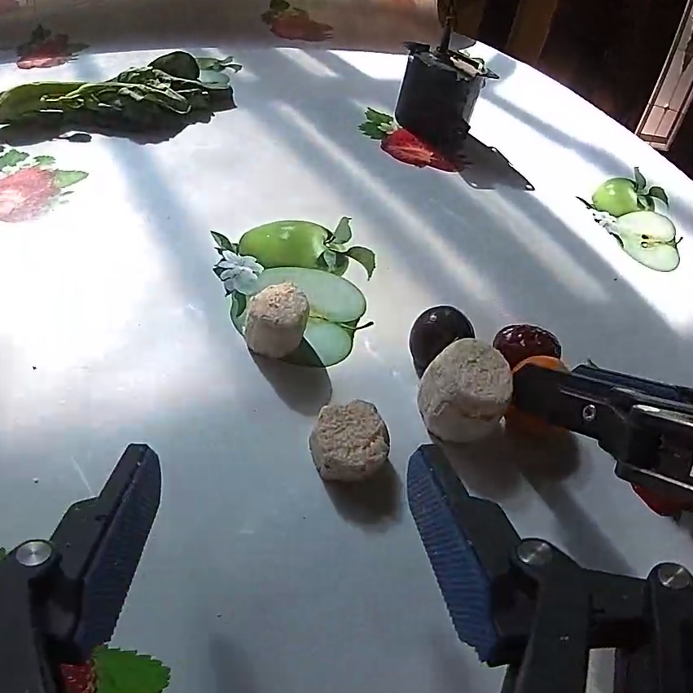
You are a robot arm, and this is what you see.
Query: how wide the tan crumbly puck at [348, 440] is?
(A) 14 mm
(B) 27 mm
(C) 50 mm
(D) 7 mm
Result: B
